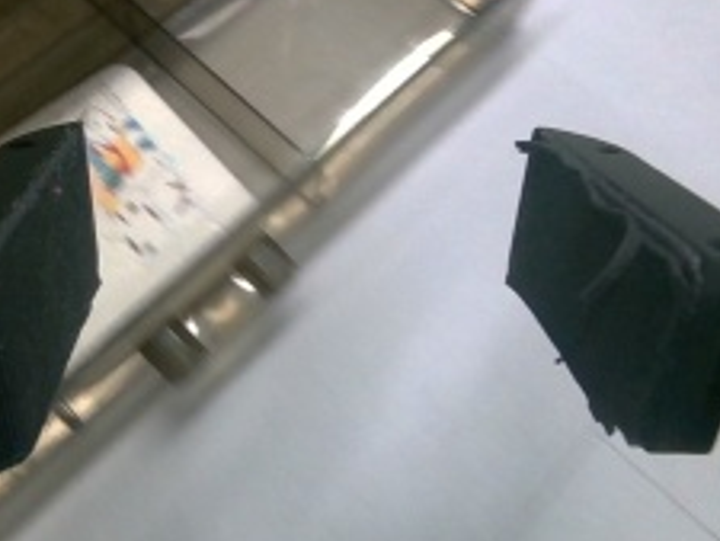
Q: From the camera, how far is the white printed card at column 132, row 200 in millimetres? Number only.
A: 157
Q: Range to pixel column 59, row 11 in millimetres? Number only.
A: 169
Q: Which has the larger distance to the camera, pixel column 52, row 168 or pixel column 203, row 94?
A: pixel column 203, row 94
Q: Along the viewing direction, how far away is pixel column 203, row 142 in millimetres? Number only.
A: 165
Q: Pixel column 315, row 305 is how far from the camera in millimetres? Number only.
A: 155
